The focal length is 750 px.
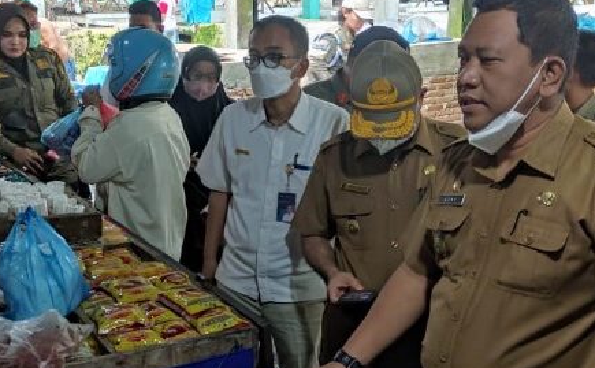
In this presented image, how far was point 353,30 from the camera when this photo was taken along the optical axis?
928 centimetres

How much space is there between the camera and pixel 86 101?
4.23m

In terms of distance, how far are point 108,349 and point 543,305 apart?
141 cm

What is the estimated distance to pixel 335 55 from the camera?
26.0 ft

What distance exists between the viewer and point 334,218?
2.97 metres

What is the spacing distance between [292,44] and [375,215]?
849mm

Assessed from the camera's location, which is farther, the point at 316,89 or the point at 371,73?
the point at 316,89

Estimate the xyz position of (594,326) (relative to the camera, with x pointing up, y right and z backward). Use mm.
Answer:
(-341, 705, -1821)

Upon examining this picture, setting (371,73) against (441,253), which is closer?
(441,253)

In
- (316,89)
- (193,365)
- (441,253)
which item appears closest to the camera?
(441,253)

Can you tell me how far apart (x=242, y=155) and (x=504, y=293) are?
1.68 meters

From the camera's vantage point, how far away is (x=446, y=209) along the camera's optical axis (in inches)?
79.2

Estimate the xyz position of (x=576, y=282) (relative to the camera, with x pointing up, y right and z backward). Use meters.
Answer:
(-0.23, 0.65, -1.79)

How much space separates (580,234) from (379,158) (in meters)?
1.20

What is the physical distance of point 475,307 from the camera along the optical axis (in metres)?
1.88

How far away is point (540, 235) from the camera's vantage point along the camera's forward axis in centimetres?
179

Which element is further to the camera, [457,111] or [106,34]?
[106,34]

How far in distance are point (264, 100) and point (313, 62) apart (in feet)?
24.4

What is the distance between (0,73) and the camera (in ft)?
16.1

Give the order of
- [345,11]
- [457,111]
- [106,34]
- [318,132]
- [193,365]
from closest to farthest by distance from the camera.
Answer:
[193,365] < [318,132] < [345,11] < [457,111] < [106,34]

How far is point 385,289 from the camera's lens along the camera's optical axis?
224 centimetres

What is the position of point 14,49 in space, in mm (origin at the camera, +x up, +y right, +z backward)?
(901, -1900, -4925)

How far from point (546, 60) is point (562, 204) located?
0.34m
